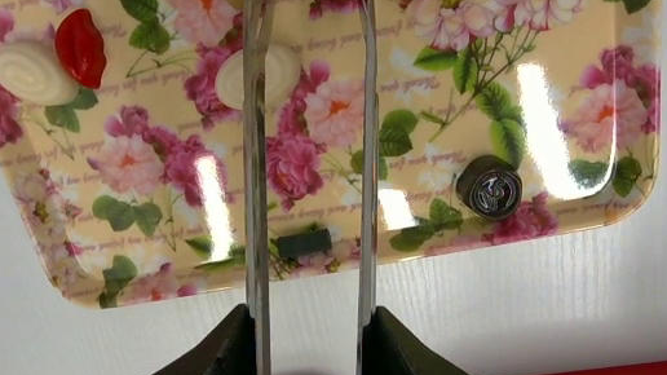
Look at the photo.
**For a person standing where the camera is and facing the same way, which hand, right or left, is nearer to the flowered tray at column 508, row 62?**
right

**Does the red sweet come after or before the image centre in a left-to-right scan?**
before

